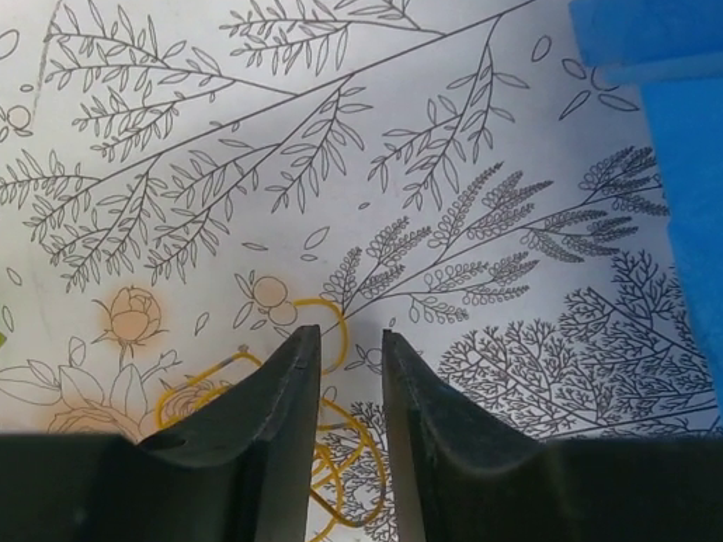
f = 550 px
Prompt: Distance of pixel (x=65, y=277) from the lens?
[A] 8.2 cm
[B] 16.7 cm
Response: B

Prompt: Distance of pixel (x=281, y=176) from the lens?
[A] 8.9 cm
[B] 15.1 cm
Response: B

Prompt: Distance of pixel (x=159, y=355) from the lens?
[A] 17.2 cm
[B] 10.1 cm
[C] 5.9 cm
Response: A

